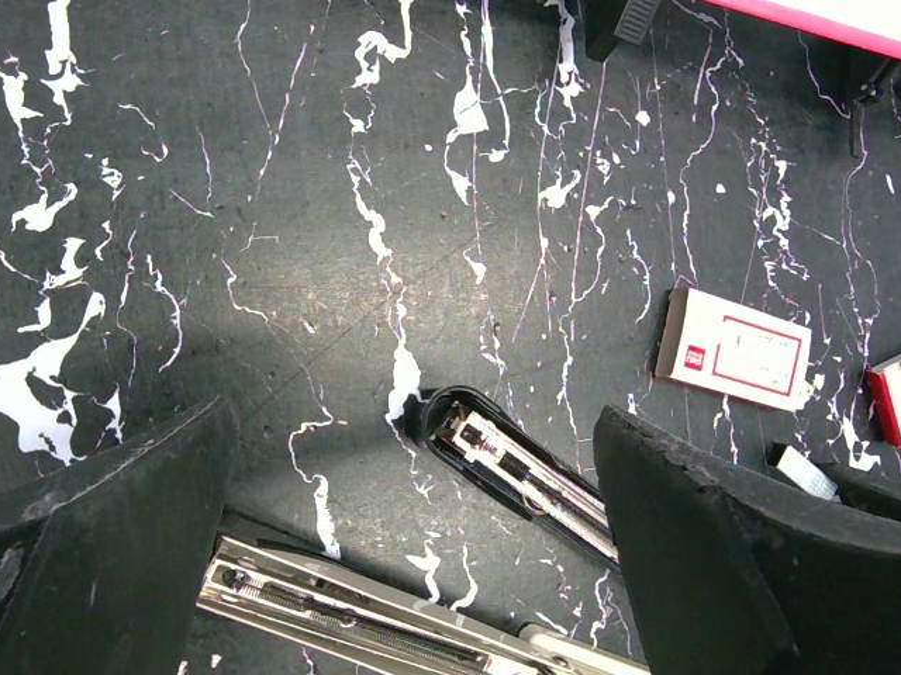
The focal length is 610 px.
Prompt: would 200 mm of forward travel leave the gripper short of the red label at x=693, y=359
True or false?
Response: False.

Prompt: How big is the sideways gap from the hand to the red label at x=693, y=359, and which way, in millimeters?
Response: Right by 117 mm.

